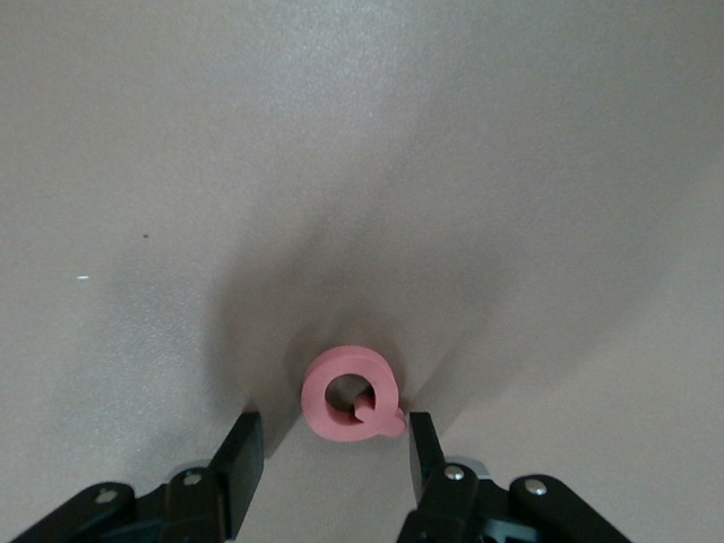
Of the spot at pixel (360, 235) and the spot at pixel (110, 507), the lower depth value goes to the spot at pixel (110, 507).
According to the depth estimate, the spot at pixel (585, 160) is 14.2 centimetres from the camera.
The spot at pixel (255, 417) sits 15.1 centimetres from the camera.
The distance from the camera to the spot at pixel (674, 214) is 14.9 centimetres.
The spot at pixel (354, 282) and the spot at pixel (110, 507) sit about 8.8 centimetres from each other.
